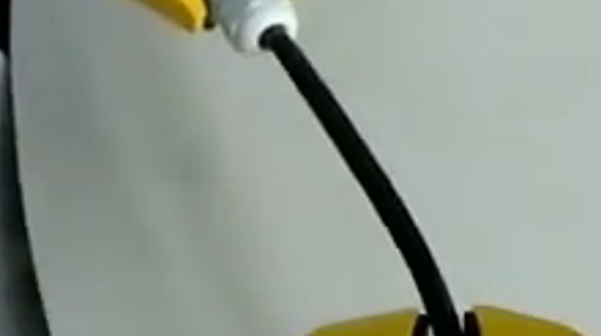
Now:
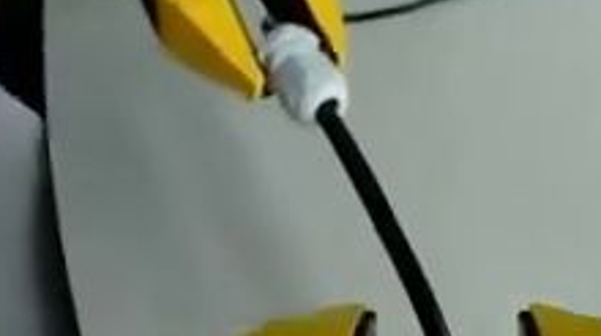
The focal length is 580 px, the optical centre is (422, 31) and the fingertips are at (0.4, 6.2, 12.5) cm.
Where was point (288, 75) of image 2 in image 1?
[231, 2]
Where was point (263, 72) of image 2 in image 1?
[205, 0]
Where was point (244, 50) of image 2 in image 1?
out of view
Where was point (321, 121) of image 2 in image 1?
[272, 48]
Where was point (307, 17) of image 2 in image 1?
out of view
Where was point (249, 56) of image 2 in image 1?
out of view
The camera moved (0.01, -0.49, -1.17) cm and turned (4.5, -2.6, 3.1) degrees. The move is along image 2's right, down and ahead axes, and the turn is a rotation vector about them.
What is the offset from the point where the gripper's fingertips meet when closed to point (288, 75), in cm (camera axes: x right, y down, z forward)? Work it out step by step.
Match in image 1: (231, 2)
Lens distortion: too large to triangulate
Depth by eye: about 16.3 cm
Right of the camera = (x - centre x) * depth / focal length = (288 - 422) * 16.3 / 580 = -3.8 cm
Down from the camera = (y - centre y) * depth / focal length = (75 - 31) * 16.3 / 580 = 1.2 cm
Offset = (right, down, depth) - fingertips = (-3.8, 1.2, 16.3) - (0.4, 6.2, 12.5) = (-4.2, -5.0, 3.8) cm
Is that point where the fingertips would close? no
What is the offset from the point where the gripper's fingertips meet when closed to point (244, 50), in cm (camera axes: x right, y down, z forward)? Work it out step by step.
Match in image 1: out of view, so can't triangulate
Depth by eye: about 17.0 cm
Right of the camera: about -5.4 cm
Down from the camera: about 0.6 cm
Offset = (right, down, depth) - fingertips = (-5.4, 0.6, 17.0) - (0.4, 6.2, 12.5) = (-5.8, -5.6, 4.5) cm
Is that point where the fingertips would close? no
